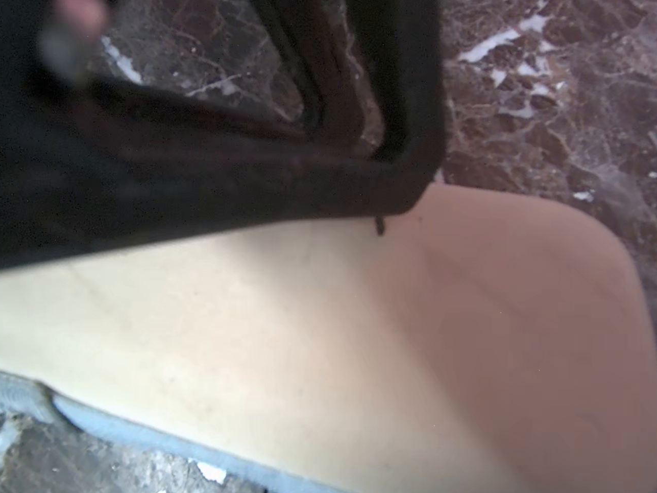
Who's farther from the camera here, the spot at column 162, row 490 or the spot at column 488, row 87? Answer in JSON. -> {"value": "spot at column 488, row 87"}
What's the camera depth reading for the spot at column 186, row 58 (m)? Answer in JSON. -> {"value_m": 0.155}
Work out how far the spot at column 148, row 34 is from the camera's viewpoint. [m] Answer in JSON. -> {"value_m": 0.160}
